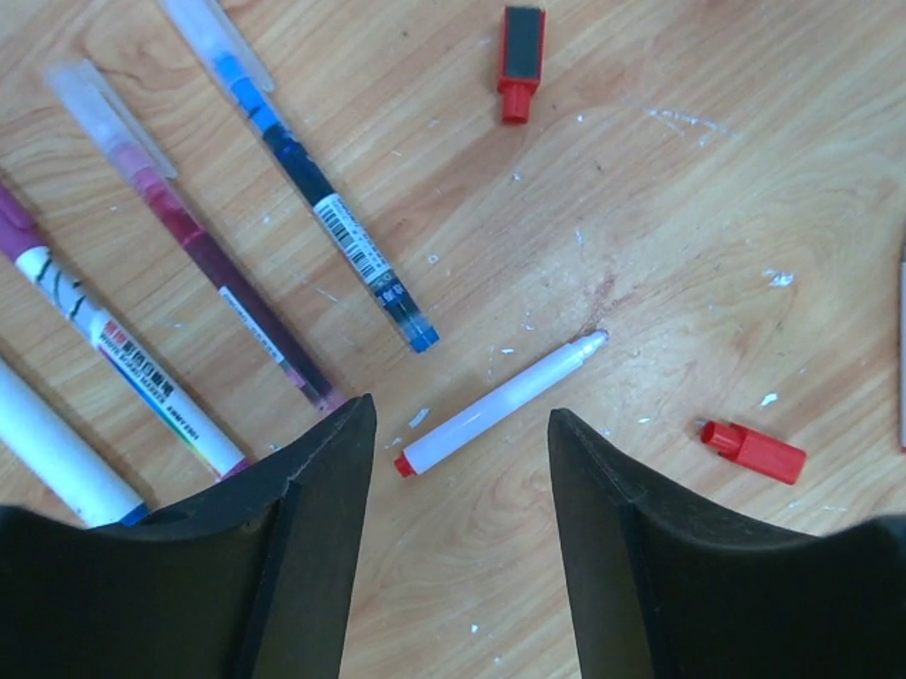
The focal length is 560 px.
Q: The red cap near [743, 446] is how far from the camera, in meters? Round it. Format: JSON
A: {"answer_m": 0.18}
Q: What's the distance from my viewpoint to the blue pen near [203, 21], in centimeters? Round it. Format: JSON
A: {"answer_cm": 17}
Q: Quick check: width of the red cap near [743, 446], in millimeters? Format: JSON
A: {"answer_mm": 12}
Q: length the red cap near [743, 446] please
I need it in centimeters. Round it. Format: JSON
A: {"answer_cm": 4}
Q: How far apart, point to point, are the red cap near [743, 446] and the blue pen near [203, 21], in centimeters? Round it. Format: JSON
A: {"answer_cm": 22}
